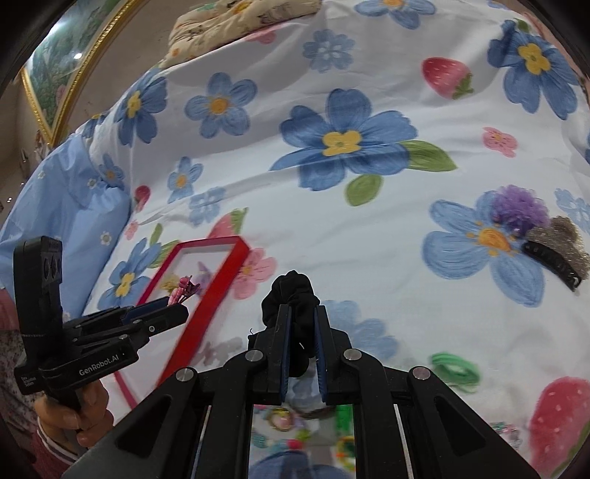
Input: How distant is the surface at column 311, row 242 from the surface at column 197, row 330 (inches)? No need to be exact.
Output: Estimated: 7 inches.
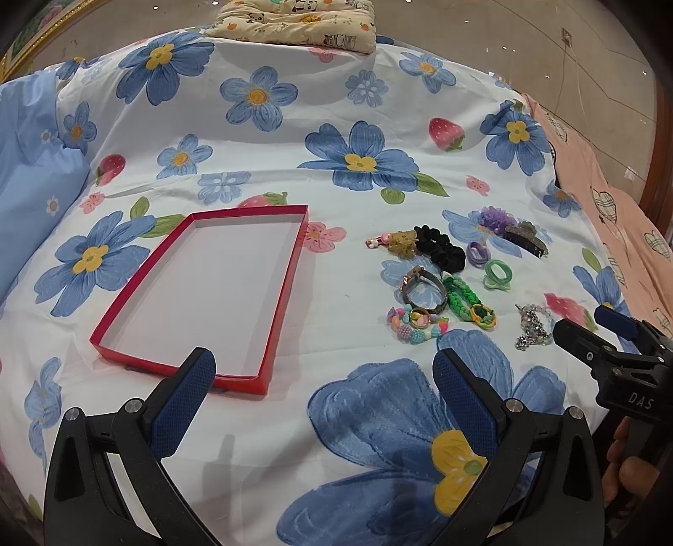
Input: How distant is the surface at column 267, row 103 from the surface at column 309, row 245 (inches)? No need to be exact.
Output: Estimated: 16 inches.
